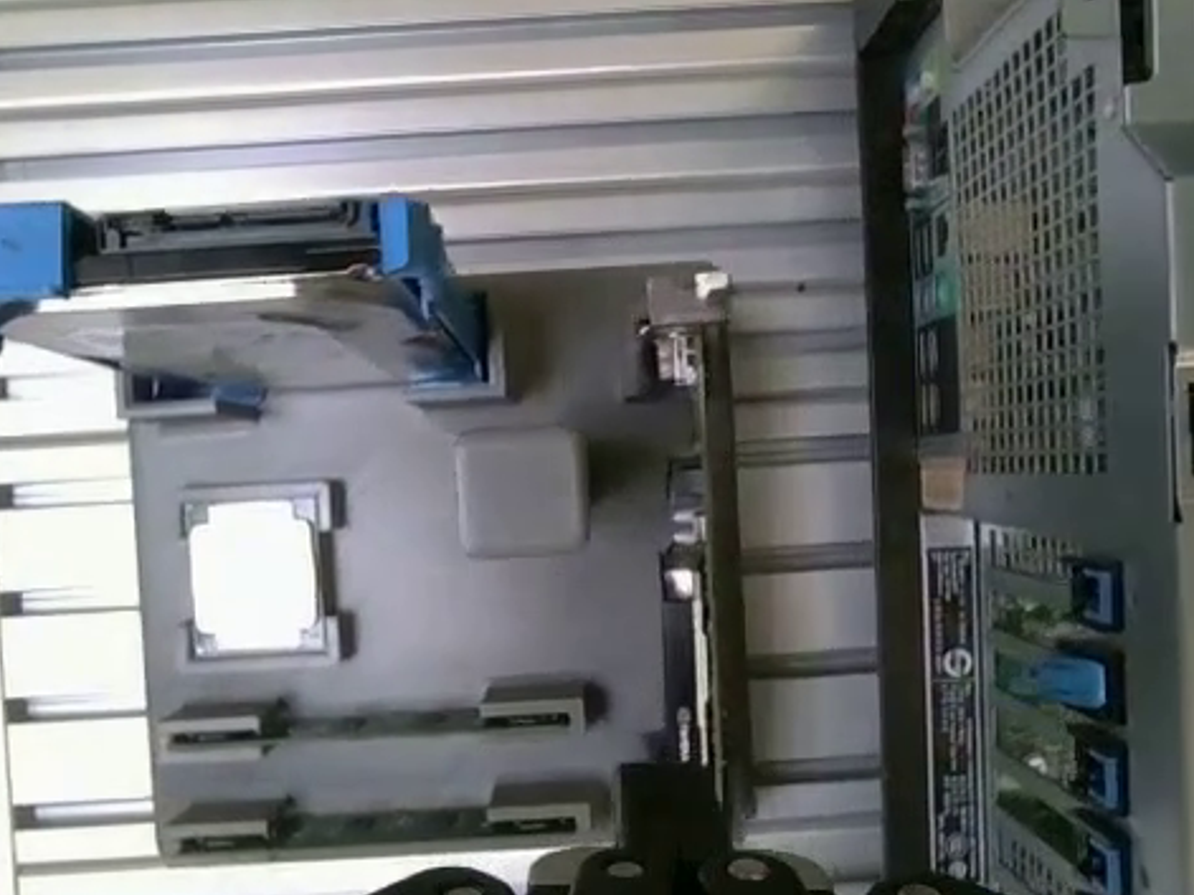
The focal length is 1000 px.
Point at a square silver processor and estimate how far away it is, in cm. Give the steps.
Position in the image: (239, 538)
Opposite edges: (258, 498), (265, 655)
Apparent size = √((265 − 258)² + (655 − 498)²) = 157 px
True size ≈ 5.5 cm
Distance = focal length × true size ÷ apparent size = 1000 × 5.5 ÷ 157 = 35.0 cm
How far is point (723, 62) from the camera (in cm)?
36.2
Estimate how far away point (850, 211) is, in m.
0.36
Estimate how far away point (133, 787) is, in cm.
36.6
